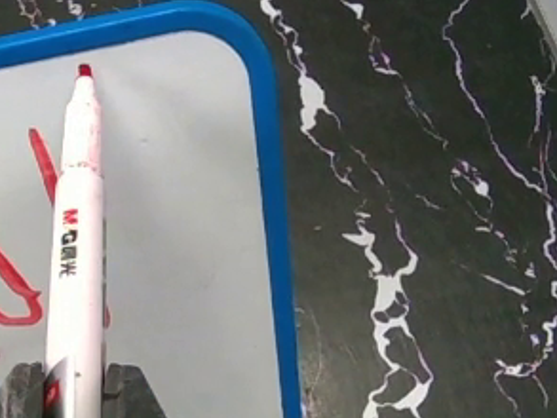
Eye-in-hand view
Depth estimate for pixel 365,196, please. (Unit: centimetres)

About 38.1 cm.

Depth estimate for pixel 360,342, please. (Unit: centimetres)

About 35.7 cm.

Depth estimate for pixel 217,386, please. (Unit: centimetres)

About 24.8 cm.

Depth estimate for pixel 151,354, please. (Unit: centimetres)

About 23.6 cm.

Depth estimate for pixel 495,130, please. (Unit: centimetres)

About 39.6 cm.

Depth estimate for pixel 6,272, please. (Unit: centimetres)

About 21.0 cm.

